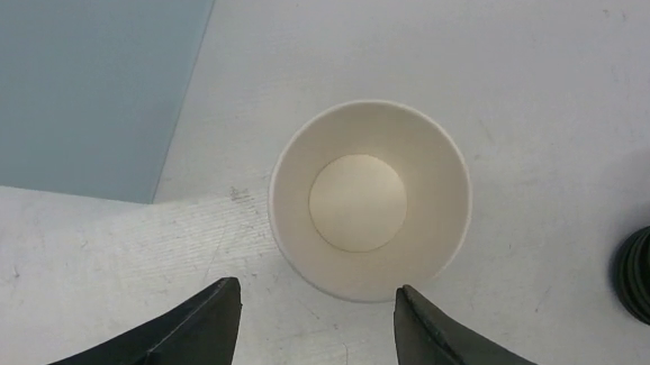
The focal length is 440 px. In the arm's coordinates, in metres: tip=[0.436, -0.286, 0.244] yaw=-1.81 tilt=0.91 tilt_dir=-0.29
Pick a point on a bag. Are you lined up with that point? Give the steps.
Bag: at (84, 67)
Spot straight below the gripper: (312, 281)
Gap right in the picture ≈ -0.121 m
Gap up in the picture ≈ 0.109 m
Picture right, in the arm's axes = (cos(yaw), sin(yaw)) = (cos(-1.81), sin(-1.81)) = (-0.237, -0.972)
Picture up, in the arm's axes = (-sin(yaw), cos(yaw)) = (0.972, -0.237)
Move = gap right * picture right + gap up * picture up = -0.121 * (-0.237, -0.972) + 0.109 * (0.972, -0.237) = (0.135, 0.092) m
Target = tip + move = (0.436, -0.286) + (0.135, 0.092) = (0.571, -0.194) m
Length of the move = sqrt(0.135^2 + 0.092^2) = 0.163 m
Lined up (within 0.02 m)? 0.163 >= 0.02, so no
